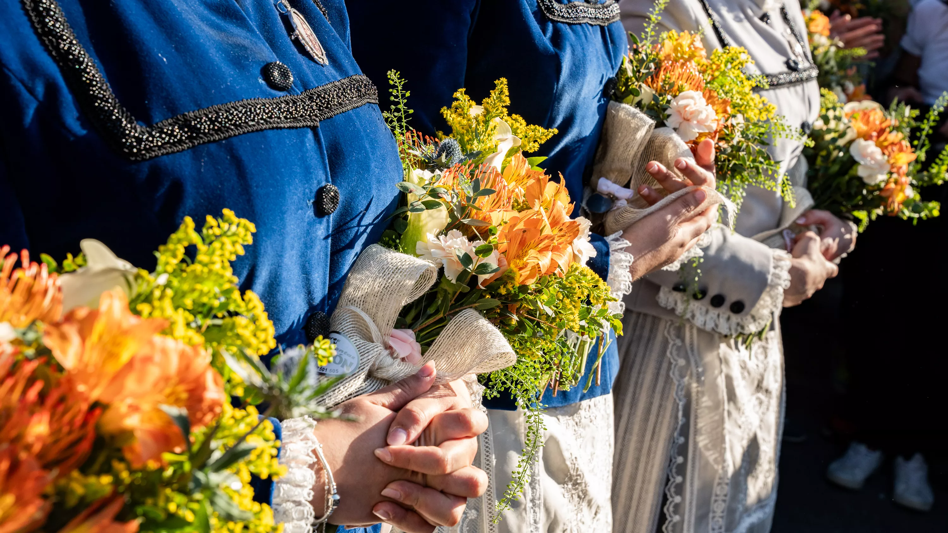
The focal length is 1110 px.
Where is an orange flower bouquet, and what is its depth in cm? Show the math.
Position in the image: (500, 254)
Opposite edges: (393, 72), (526, 477)
Apparent size = √((526 − 393)² + (477 − 72)²) = 426 px
Physical size ≈ 31.1 cm
Depth = focal length × physical size / apparent size = 1110 × 31.1 / 426 = 81.0 cm
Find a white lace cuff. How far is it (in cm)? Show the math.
Position in the image: (729, 318)
Opposite edges: (665, 308), (789, 286)
Apparent size = √((789 − 665)² + (308 − 286)²) = 126 px
Physical size ≈ 13.6 cm
Depth = focal length × physical size / apparent size = 1110 × 13.6 / 126 = 119.8 cm
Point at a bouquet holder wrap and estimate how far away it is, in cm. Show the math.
Position in the image: (378, 320)
Opposite edges: (337, 305), (513, 362)
Apparent size = √((513 − 337)² + (362 − 305)²) = 185 px
Physical size ≈ 12.5 cm
Depth = focal length × physical size / apparent size = 1110 × 12.5 / 185 = 75.0 cm
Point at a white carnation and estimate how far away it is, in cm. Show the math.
Position in the image: (451, 252)
Opposite edges: (415, 244), (497, 263)
Apparent size = √((497 − 415)² + (263 − 244)²) = 84 px
Physical size ≈ 5.8 cm
Depth = focal length × physical size / apparent size = 1110 × 5.8 / 84 = 76.6 cm
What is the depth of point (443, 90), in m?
0.91
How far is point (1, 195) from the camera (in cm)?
60.7
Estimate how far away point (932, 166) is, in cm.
144.2
